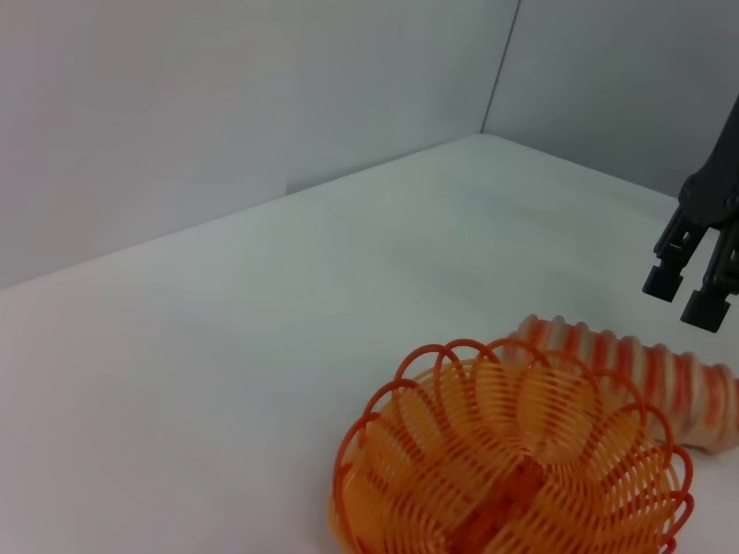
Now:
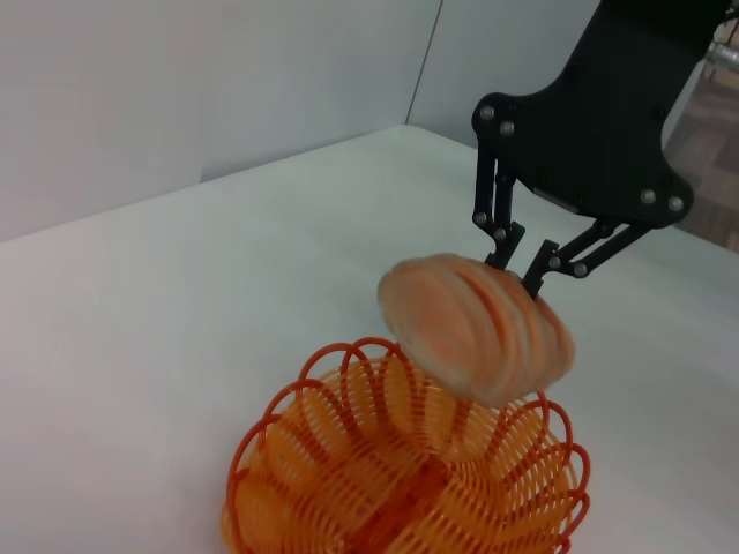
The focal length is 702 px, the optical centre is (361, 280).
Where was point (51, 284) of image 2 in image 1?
[156, 292]
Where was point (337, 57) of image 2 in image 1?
[415, 69]
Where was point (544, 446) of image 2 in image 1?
[642, 448]
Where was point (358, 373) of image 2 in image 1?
[450, 374]
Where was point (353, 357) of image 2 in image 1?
[446, 358]
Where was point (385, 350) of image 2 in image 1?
[476, 352]
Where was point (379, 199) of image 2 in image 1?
[458, 207]
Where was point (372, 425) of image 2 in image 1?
[465, 425]
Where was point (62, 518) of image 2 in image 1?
[179, 508]
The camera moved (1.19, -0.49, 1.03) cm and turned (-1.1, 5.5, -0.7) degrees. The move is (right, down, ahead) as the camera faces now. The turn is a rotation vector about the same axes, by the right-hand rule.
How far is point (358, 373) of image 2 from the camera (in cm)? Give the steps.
In image 1: (450, 374)
Lens distortion: small
Without the rotation = (450, 374) rotated by (1.1, -5.5, 0.7) degrees = (381, 360)
Disparity in x = 381 - 358 = 23 px
Pixels from centre = 381 - 361 = 20 px
Depth = (focal length · move right - pixels from centre · move ahead) / disparity = (702 · 1.19 - 20 · 1.03) / 23 = (835.38 - 20.6) / 23 = 814.78 / 23 = 35.4 cm
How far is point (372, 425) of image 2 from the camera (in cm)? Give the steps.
In image 1: (465, 425)
Lens distortion: small
Without the rotation = (465, 425) rotated by (1.1, -5.5, 0.7) degrees = (395, 411)
Disparity in x = 395 - 372 = 23 px
Pixels from centre = 395 - 361 = 34 px
Depth = (focal length · move right - pixels from centre · move ahead) / disparity = (702 · 1.19 - 34 · 1.03) / 23 = (835.38 - 35.02) / 23 = 800.36 / 23 = 34.8 cm
